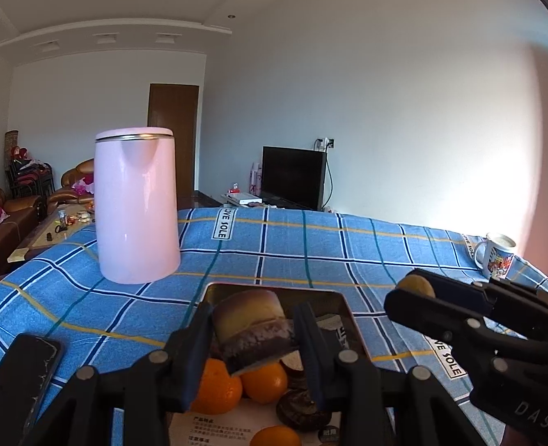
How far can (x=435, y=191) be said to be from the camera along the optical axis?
1.195m

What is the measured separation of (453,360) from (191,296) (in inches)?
13.44

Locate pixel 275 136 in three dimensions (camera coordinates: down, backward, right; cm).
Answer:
(-85.0, -237.5, 2.6)

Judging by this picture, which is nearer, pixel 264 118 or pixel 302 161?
pixel 302 161

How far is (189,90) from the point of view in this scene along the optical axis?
3.831 metres

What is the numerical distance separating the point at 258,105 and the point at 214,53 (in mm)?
1952

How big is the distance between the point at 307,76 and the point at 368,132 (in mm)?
826

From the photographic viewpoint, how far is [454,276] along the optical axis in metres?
0.425

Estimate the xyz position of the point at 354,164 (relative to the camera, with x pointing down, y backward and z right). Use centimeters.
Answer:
(-41.4, -166.3, 56.0)

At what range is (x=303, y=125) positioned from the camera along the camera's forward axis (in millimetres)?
2038

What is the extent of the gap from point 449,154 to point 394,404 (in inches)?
56.98

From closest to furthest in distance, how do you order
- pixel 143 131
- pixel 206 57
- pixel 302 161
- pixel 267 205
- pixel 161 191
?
pixel 143 131
pixel 161 191
pixel 302 161
pixel 267 205
pixel 206 57

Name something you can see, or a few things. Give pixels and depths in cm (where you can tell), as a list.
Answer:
- tall pink kettle (136, 207): 29.3 cm
- printed mug (496, 254)
- pink tin box (352, 328): 21.3 cm
- black phone (14, 392)

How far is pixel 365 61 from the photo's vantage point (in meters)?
1.405

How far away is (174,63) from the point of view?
3.490 metres

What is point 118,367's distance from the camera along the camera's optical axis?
6.47 inches

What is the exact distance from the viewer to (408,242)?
1.635 feet

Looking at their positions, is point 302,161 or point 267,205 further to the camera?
point 267,205
